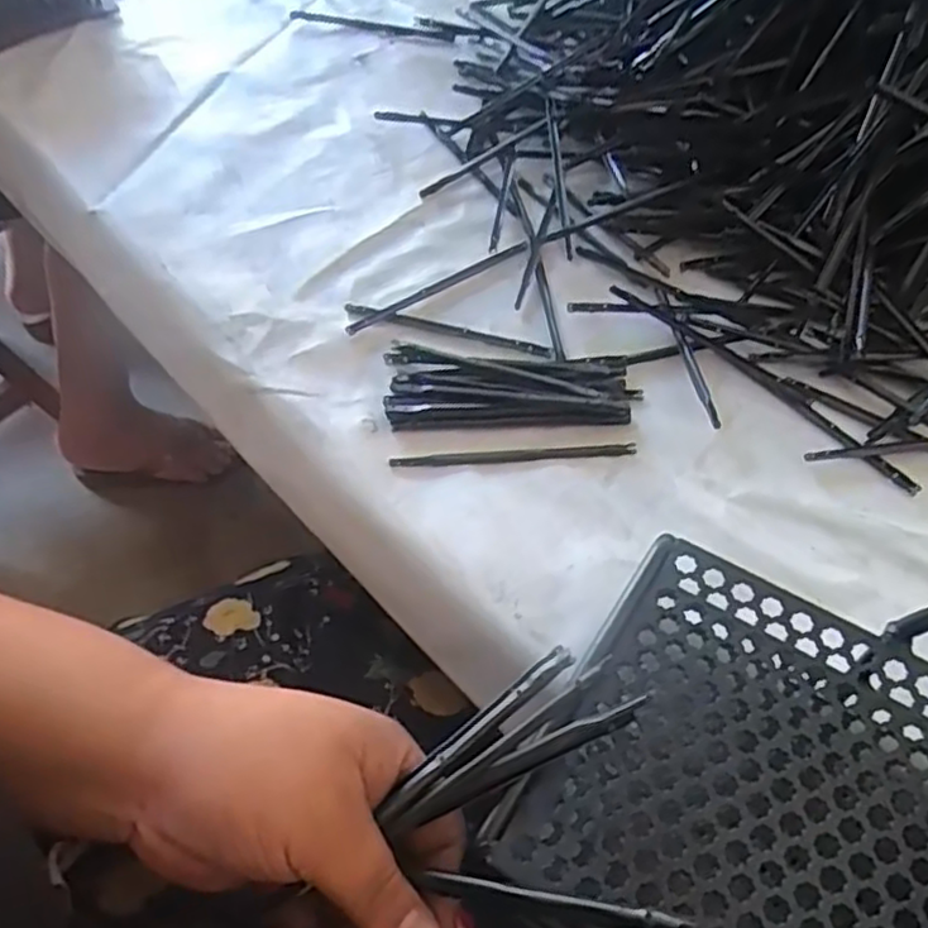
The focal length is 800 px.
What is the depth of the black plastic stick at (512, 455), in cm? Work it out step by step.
Edges: (389, 463), (636, 449)
Physical span ≈ 13.8 cm
Apparent span = √((636 - 389)² + (463 - 449)²) = 247 px
Depth = focal length × physical span / apparent span = 800 × 13.8 / 247 = 44.7 cm
